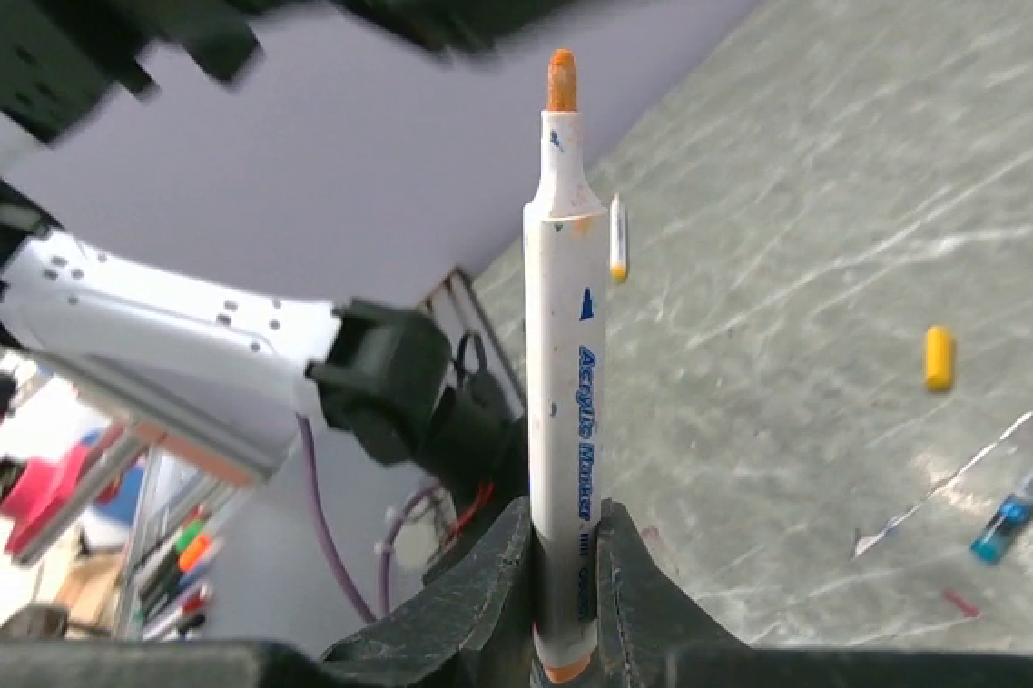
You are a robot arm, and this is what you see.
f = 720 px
how long is the white-barrelled pen at (565, 220)
Answer:
about 10.3 centimeters
The white-barrelled pen at (565, 220) — depth?
Answer:
about 9.8 centimeters
What width must the gripper clear to close on the white-barrelled pen at (565, 220)?
Answer:
about 1.2 centimeters
